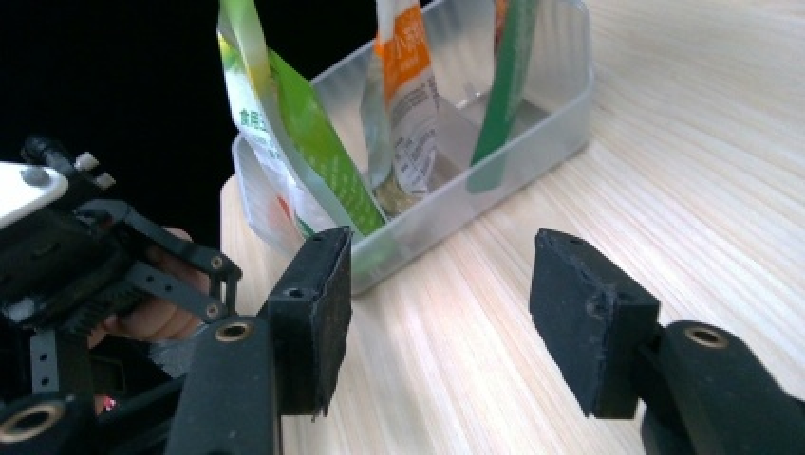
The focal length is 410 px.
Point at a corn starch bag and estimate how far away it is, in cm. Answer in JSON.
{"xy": [283, 137], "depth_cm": 21.4}
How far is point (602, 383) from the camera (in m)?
0.075
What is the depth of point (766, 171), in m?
0.230
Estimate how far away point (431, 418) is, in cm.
22.3
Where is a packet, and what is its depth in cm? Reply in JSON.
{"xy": [401, 95], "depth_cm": 25.7}
